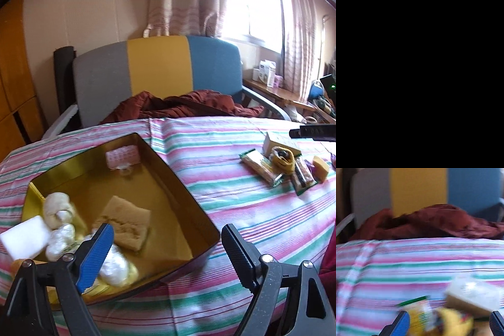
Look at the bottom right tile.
Guess how far the box at <473, 296> is from the lens. Use cm. Digits only.
18.2

Tell me the distance from the camera to pixel <411, 270>. Use cm. Digits only.
31.3

Which has the larger distance to the camera, pixel <443, 277> or pixel <442, 174>?
pixel <442, 174>

From the camera's viewpoint, is pixel <367, 242> closer in than pixel <391, 221>? Answer yes or no.
yes

Say whether pixel <433, 198> is located less than 30 cm from the camera that shot this. Answer yes or no.
no

What's the depth of pixel <407, 283> in this frame (cm)? Digits only.
28.5

How far are the box at <473, 296> and pixel <407, 283> from each other (cm)? Digits only.
15.3

